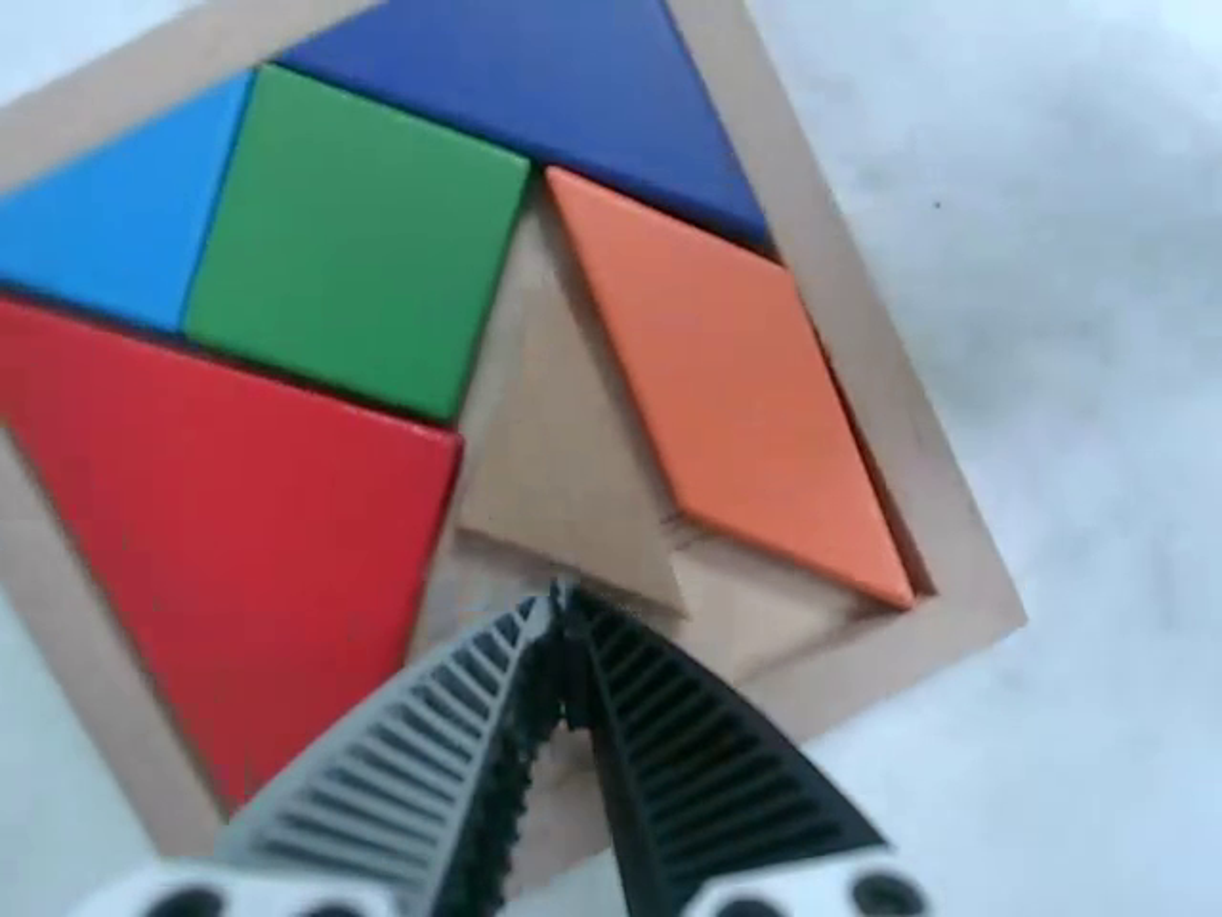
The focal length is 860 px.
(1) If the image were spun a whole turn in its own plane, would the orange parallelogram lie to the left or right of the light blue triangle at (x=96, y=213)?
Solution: right
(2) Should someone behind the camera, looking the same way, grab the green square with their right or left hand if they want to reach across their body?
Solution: right
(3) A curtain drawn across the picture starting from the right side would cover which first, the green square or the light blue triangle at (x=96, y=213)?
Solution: the green square
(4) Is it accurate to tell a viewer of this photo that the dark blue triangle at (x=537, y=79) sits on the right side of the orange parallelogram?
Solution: no
